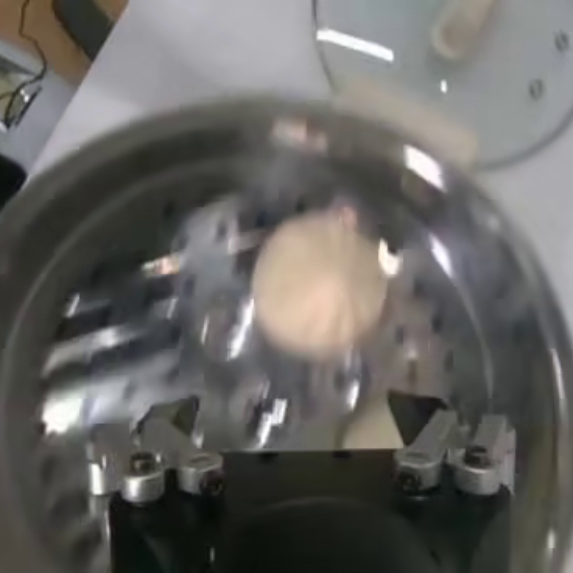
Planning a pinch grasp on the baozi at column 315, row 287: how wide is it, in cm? 7.2
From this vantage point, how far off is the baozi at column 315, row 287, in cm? 26.6
